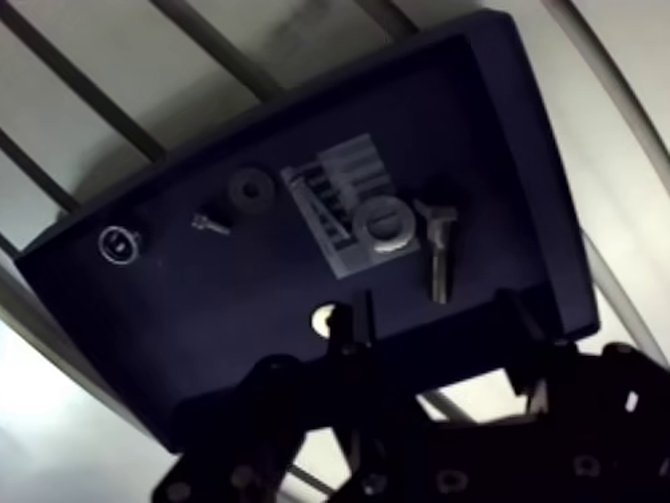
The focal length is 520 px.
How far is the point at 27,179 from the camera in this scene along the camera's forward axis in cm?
20.3

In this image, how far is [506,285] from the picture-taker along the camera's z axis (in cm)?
20.1

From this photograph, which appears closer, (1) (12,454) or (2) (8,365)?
(2) (8,365)

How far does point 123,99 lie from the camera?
7.19 inches

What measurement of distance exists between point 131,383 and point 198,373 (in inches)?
1.31

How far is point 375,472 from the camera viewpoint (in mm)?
92

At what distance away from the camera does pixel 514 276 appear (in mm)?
199

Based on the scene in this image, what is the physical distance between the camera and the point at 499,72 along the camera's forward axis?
5.56 inches

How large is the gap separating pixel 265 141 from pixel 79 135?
0.272 ft

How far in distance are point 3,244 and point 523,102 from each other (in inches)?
9.60

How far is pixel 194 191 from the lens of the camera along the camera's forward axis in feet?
0.629

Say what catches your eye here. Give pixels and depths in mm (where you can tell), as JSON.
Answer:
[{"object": "small screw", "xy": [207, 225], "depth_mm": 192}, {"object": "ring", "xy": [117, 244]}, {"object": "dark washer", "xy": [250, 189], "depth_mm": 190}, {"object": "grey nut", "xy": [383, 225], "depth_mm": 192}, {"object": "pale label", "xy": [332, 187], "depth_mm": 187}]

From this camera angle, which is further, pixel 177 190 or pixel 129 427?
pixel 129 427

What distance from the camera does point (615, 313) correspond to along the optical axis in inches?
8.44

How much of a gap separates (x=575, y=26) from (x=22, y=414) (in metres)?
0.355

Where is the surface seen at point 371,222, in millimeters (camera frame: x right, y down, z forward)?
(13, -11, 192)

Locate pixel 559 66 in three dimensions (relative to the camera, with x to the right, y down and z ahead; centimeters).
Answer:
(8.1, -6.7, 16.4)

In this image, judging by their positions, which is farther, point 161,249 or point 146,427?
point 146,427
